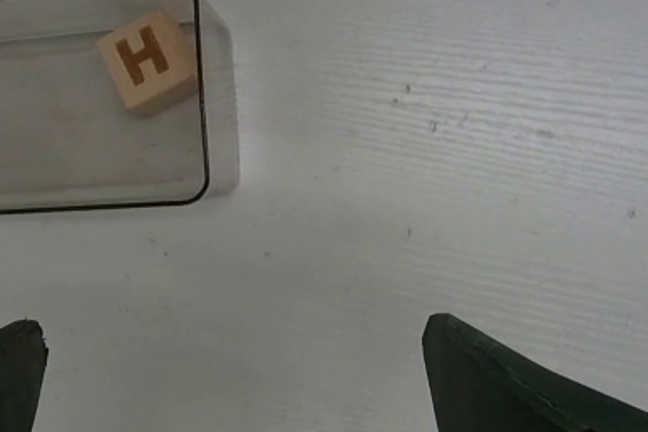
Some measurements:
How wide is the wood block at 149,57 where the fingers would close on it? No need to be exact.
Approximately 3 centimeters.
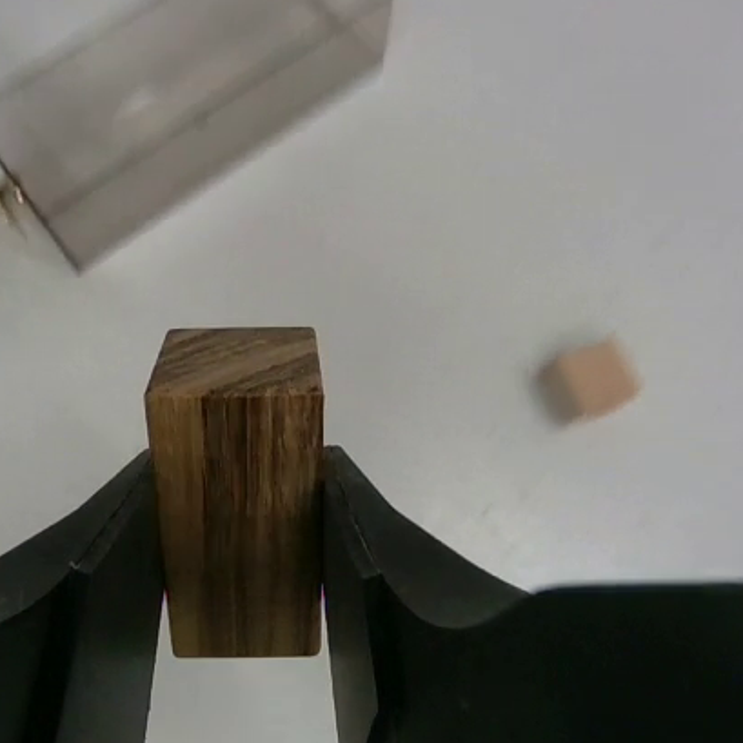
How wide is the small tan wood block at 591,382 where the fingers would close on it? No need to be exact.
Approximately 4 centimeters.
